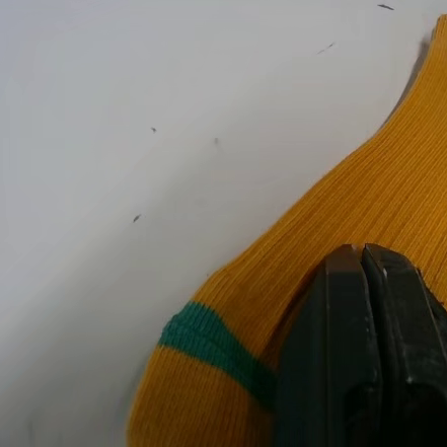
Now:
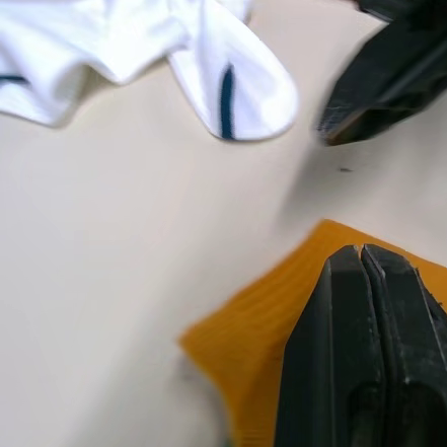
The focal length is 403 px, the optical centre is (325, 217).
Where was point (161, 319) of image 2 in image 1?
[141, 88]
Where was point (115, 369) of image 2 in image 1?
[72, 119]
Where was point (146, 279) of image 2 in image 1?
[134, 48]
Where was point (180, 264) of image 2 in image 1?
[178, 45]
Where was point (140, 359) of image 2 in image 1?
[105, 117]
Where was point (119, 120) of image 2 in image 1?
out of view
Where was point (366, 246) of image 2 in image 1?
on the gripper
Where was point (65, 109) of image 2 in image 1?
out of view
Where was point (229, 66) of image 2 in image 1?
out of view
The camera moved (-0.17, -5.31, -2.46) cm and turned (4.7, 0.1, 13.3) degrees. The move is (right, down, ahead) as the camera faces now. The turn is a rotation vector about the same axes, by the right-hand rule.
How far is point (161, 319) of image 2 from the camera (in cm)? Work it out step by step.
Same point in image 1: (141, 88)
Lens distortion: small
Without the rotation = (141, 88) rotated by (-4.7, -0.1, -13.3) degrees = (123, 168)
Shift in y = 168 − 319 = -151 px
Pixels from centre = 168 − 217 = -49 px
Depth = (focal length × move down − pixels from centre × move ahead) / shift = (403 × (-5.31) − (-49) × (-2.46)) / (-151) = (-2139.93 − 120.54) / (-151) = -2260.47 / (-151) = 15.0 cm
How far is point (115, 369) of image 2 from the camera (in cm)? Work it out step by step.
Same point in image 1: (72, 119)
Lens distortion: too large to triangulate
Depth by eye ≈ 13.5 cm
